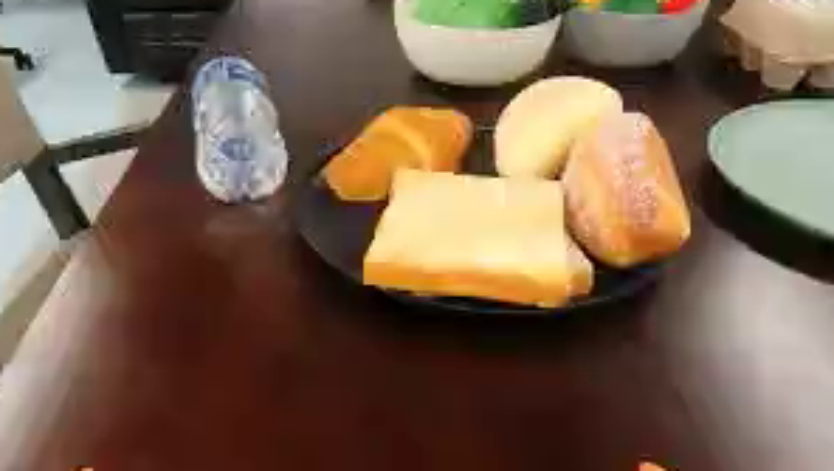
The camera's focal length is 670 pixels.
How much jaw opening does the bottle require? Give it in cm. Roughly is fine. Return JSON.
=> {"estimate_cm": 6}
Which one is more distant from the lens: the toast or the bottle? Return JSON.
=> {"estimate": "bottle"}
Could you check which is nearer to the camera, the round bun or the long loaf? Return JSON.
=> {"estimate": "long loaf"}
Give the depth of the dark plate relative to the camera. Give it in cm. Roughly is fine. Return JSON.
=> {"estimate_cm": 42}
